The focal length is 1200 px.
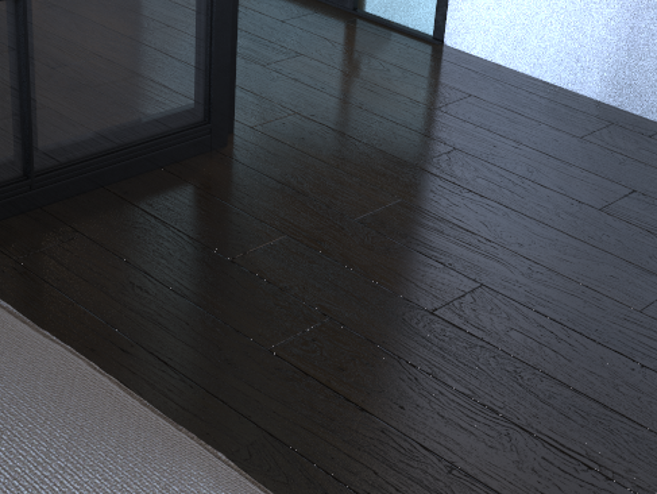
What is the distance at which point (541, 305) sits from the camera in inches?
85.8

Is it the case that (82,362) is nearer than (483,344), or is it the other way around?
(82,362)

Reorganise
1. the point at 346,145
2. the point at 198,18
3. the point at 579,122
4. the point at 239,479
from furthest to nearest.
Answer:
1. the point at 579,122
2. the point at 346,145
3. the point at 198,18
4. the point at 239,479

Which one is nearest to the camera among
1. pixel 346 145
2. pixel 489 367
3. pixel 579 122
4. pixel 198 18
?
pixel 489 367

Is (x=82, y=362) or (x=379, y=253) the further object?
(x=379, y=253)

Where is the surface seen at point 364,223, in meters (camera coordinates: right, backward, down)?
(0.07, -2.42, -0.05)

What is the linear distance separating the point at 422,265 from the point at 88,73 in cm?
75

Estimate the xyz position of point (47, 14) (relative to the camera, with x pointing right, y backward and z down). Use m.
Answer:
(-0.52, -2.23, -0.43)

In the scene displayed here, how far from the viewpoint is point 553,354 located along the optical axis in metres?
2.04

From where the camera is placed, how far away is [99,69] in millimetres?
2370

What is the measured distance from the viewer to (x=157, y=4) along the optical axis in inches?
94.9

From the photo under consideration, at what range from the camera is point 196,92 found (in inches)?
102

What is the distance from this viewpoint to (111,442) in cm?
119

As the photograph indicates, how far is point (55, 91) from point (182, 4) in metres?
0.33

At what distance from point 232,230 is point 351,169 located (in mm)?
394

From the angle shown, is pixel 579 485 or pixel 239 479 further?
pixel 579 485

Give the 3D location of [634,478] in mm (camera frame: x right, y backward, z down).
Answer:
(452, -1765, 341)

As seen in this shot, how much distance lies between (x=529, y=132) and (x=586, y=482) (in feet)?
4.27

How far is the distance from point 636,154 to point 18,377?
1.91 meters

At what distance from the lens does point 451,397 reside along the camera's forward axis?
6.28 feet

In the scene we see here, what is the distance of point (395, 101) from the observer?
300cm

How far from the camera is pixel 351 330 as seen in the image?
207cm

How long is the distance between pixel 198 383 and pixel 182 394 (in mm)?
37
